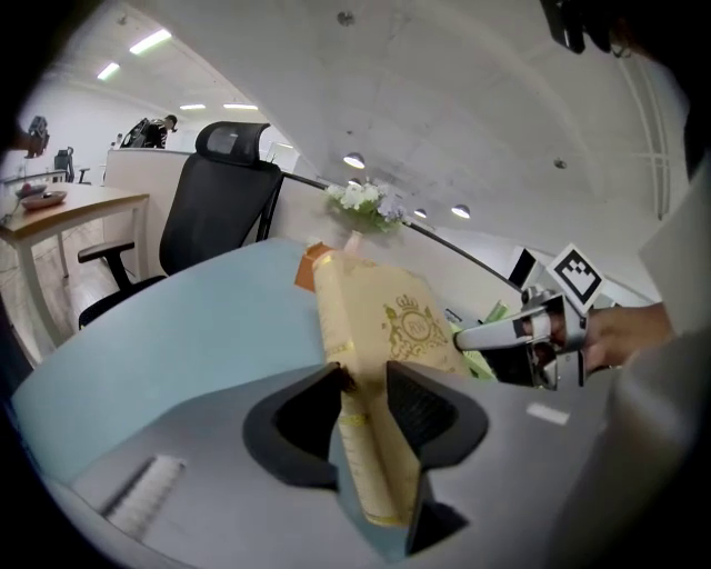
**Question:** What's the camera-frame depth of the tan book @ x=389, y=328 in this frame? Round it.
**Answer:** 14 cm.

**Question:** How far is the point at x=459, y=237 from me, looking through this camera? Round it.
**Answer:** 551 cm.

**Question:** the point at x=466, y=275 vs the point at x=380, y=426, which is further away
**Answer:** The point at x=466, y=275.

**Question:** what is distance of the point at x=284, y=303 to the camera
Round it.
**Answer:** 28 cm.

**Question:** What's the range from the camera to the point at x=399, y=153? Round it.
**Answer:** 386 cm.

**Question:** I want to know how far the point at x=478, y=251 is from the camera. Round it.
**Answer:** 456 cm.

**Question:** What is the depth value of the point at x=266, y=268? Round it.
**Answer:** 37 cm.

